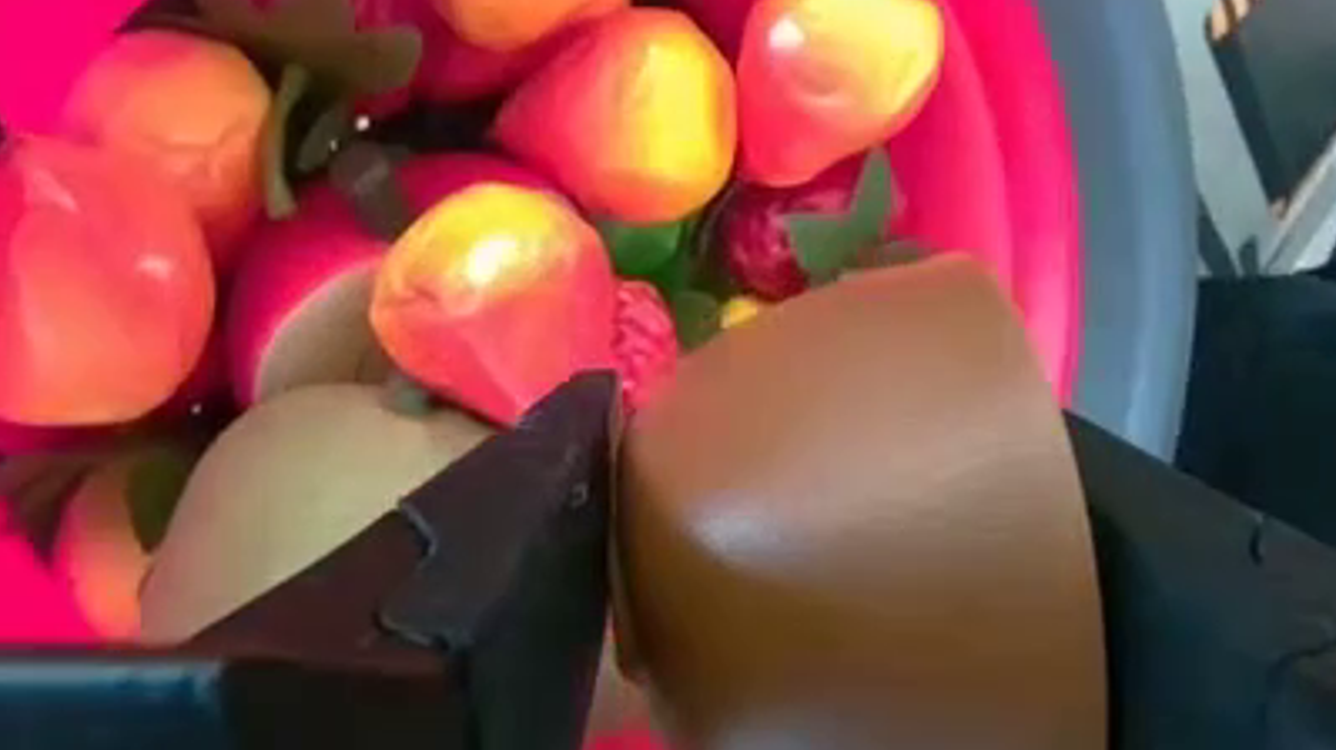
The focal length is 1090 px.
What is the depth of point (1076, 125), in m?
0.17
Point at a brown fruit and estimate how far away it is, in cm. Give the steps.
Position in the image: (862, 507)
Opposite edges: (621, 545), (1089, 545)
Size in pixels = 1089 − 621 = 468 px
True size ≈ 3.6 cm
Distance from the camera = focal length × true size ÷ size in pixels = 1090 × 3.6 ÷ 468 = 8.4 cm
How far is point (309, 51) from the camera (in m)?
0.14
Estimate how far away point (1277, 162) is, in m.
2.12
